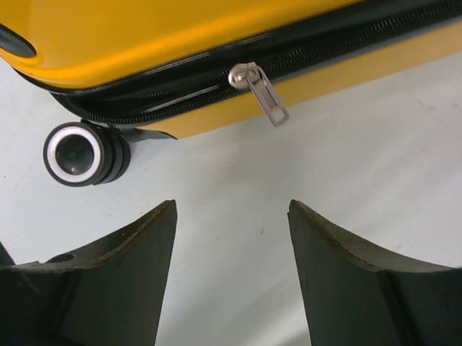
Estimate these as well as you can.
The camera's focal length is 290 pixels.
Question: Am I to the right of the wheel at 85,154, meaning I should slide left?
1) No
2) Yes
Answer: 2

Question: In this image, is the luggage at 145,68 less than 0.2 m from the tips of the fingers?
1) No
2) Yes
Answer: 2

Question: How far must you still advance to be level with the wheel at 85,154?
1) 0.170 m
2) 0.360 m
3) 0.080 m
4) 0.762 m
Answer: 3

